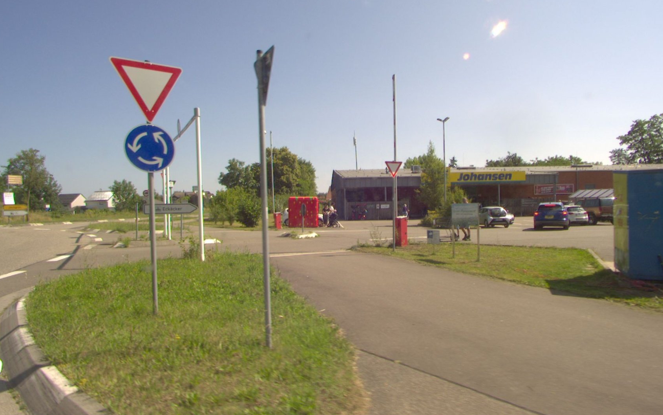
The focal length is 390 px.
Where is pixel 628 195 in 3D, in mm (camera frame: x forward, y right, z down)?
(7350, 5799, -220)

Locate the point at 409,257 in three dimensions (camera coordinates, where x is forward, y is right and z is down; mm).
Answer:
(11590, 2376, 1440)

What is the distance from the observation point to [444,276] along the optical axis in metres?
8.40

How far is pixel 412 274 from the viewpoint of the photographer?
880 centimetres

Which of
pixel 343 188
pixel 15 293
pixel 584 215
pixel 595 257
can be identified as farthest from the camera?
pixel 343 188

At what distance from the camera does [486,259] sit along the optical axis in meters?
10.7

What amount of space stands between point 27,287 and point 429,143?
29.9m

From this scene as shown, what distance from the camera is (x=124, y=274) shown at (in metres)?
7.82

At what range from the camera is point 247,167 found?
209 feet

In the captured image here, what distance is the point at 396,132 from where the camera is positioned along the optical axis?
45.7 feet

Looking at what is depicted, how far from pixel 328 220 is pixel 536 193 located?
1294 inches

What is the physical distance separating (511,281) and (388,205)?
113 feet

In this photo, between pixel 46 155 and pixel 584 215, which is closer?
pixel 584 215

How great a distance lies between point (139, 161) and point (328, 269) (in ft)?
18.5

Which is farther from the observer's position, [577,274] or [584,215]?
[584,215]

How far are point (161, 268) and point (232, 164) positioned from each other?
56.1 m

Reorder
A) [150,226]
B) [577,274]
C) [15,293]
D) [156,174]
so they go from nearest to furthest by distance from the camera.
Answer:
[156,174]
[15,293]
[577,274]
[150,226]

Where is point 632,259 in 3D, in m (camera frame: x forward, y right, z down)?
(7.21, 5.77, 0.96)

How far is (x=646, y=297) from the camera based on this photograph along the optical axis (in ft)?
21.0

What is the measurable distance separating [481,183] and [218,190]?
29.0 meters

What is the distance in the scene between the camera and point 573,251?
11.6 m

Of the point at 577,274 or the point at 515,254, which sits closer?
the point at 577,274

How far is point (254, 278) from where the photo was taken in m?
7.56
